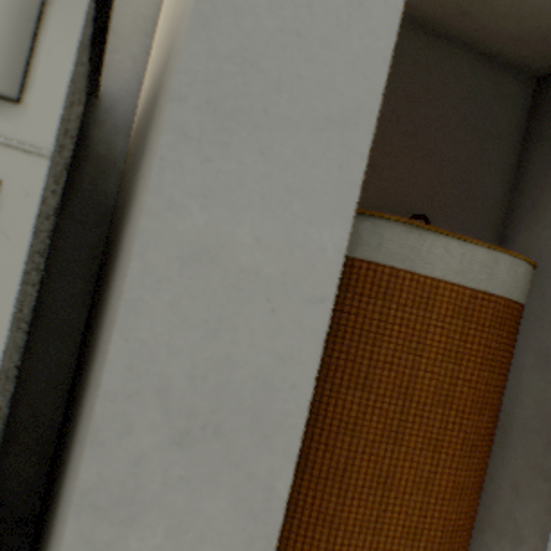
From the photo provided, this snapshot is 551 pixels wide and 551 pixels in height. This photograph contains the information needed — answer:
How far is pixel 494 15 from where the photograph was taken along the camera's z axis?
113 cm

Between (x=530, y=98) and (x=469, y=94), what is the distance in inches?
6.7

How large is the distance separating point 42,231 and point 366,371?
18.0 inches

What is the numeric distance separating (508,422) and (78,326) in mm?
858

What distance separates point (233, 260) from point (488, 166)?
957mm

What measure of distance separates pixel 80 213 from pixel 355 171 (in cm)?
61

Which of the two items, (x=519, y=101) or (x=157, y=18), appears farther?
(x=519, y=101)

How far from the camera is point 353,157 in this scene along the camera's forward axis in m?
0.57

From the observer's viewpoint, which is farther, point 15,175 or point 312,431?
point 312,431

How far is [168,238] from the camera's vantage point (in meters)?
0.51

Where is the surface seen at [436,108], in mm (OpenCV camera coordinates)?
(349, -356, 1253)

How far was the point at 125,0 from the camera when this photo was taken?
104 cm

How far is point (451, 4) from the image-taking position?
114 cm

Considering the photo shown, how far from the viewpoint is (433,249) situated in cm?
83

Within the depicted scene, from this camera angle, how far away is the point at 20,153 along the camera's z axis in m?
0.53

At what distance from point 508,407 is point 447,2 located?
81cm

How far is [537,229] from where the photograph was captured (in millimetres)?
1212

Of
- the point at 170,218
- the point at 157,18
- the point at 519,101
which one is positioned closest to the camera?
the point at 170,218

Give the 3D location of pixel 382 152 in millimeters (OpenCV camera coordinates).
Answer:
(225, -255, 1213)

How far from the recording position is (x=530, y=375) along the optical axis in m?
1.13

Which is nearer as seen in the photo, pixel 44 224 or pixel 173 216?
pixel 173 216

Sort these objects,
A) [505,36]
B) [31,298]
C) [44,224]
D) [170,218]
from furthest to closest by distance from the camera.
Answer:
[505,36], [31,298], [44,224], [170,218]

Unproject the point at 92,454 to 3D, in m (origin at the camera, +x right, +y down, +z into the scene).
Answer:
(-0.16, 0.16, 0.50)
